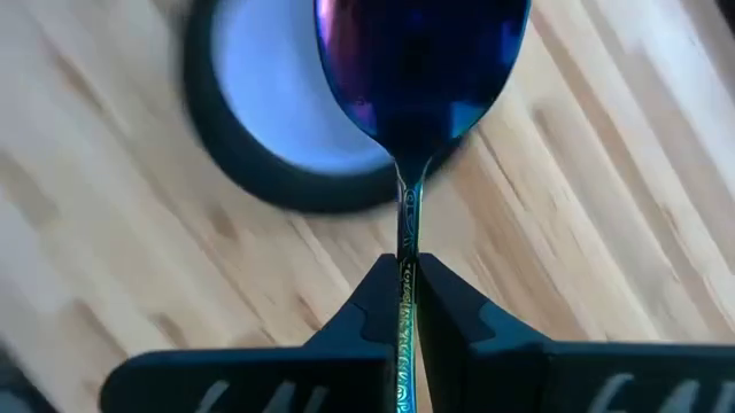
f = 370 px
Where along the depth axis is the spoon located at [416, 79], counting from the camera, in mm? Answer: 94 mm
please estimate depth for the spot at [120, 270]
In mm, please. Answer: 355 mm
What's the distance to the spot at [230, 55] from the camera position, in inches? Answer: 13.0 in
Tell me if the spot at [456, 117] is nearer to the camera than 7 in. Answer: Yep
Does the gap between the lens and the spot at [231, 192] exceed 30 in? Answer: Nope
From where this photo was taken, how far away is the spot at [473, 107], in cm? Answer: 9.6 cm
